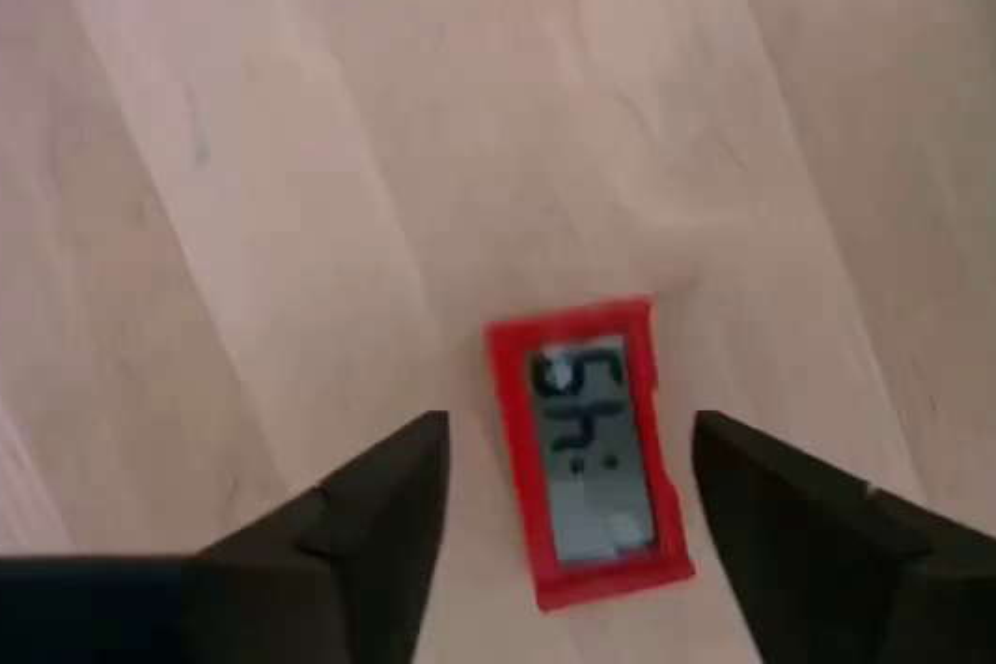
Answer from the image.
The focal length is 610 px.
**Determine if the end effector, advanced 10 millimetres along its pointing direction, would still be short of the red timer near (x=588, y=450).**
yep

